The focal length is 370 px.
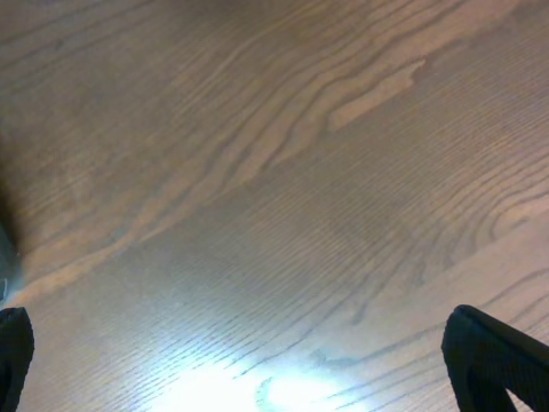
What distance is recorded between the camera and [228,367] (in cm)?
36.8

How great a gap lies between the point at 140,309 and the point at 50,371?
0.303 meters

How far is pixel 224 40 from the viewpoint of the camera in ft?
1.210

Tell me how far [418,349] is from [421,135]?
0.217 m

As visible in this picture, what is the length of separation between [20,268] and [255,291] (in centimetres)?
23.3

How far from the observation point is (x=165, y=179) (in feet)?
1.188

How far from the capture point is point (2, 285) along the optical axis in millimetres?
295

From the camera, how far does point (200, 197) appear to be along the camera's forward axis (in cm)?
36.6

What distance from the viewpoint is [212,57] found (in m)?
0.367

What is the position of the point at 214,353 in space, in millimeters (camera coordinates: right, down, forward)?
(-61, 147, 367)

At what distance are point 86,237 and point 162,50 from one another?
20.2 cm

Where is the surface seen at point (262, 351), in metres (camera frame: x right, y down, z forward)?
(-0.013, 0.146, 0.372)

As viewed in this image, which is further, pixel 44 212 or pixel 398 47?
pixel 398 47

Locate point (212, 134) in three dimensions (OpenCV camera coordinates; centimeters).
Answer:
(-6.3, -7.2, 36.7)

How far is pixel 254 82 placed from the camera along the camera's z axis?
37.2cm

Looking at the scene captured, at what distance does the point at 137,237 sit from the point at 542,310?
0.418 m

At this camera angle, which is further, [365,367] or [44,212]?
[365,367]

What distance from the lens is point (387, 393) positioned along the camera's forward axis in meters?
0.385

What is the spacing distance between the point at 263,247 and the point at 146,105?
0.603 feet

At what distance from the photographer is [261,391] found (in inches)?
14.63
